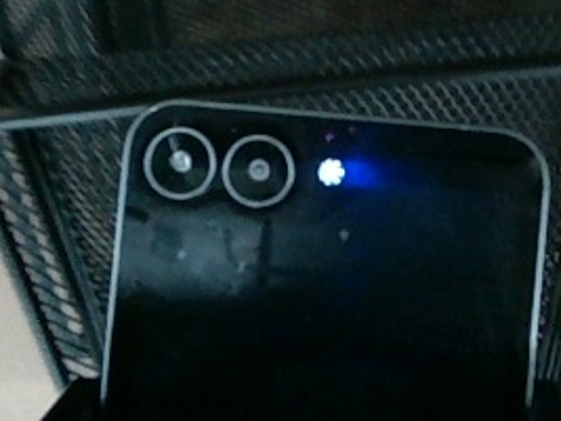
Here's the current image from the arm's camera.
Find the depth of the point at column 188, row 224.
Roughly 14.4 cm from the viewpoint.
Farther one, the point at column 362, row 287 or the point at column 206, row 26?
That's the point at column 206, row 26.
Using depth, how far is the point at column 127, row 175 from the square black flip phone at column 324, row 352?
Somewhere around 4.6 cm.
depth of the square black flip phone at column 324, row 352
Looks like 14.3 cm.
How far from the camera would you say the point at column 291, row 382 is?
Roughly 14.5 cm from the viewpoint.
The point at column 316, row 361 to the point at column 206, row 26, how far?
It comes to 19.6 cm.
